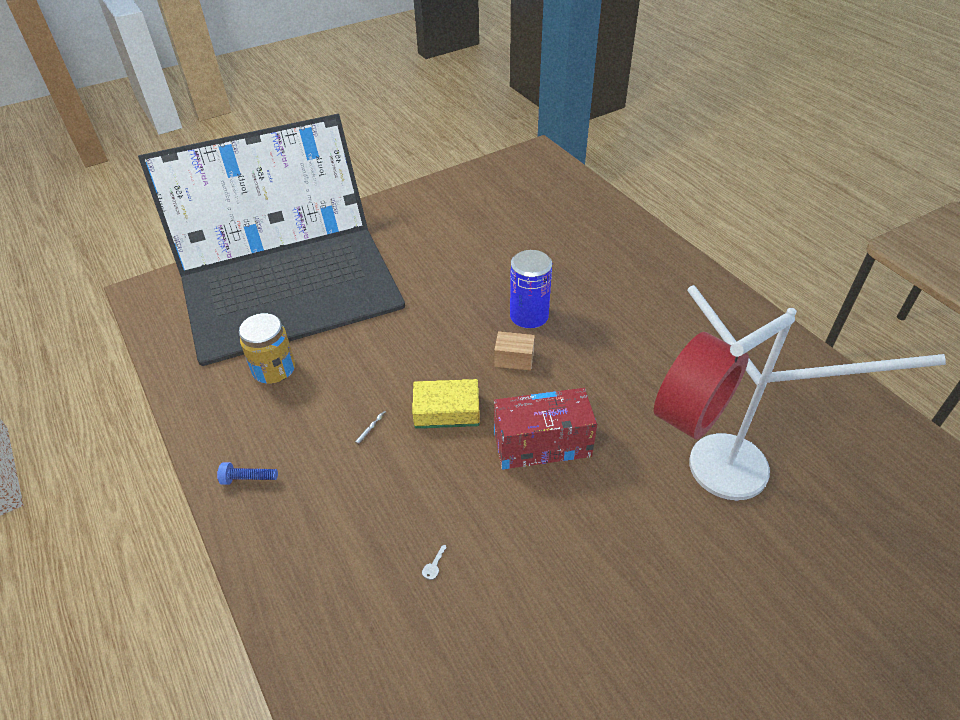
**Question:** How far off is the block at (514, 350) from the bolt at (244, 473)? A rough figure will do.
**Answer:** 44 cm or so.

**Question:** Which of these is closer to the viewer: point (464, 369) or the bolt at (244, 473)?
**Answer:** Closer: the bolt at (244, 473)

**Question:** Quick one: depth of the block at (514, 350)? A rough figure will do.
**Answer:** I'd say 112 cm.

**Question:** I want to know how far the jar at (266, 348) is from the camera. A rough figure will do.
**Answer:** About 108 cm.

